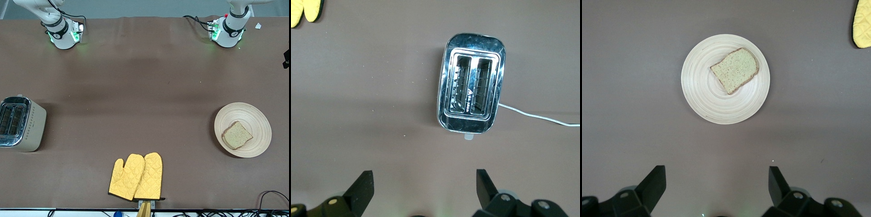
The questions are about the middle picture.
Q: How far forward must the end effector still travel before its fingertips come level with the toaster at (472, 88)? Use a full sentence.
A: Looking down the gripper's axis, the fingertips are behind the toaster at (472, 88) by 10.9 inches.
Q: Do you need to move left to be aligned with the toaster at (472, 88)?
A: No
